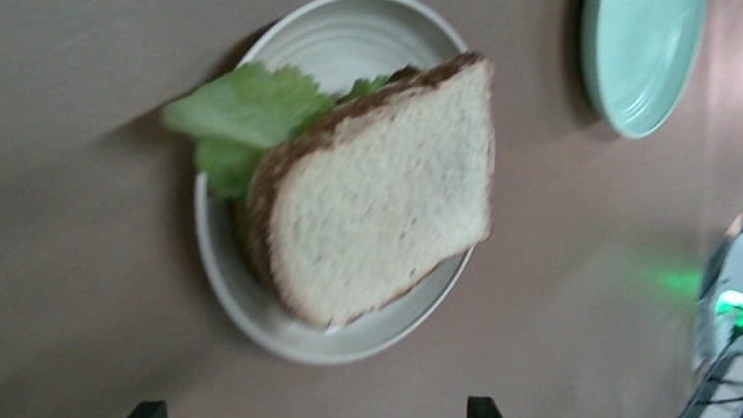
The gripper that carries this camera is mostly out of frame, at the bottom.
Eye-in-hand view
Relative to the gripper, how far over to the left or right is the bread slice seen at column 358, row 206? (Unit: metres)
0.013 metres to the right
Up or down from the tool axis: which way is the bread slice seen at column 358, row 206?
up
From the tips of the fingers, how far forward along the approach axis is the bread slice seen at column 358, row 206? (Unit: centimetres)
roughly 6.8 centimetres
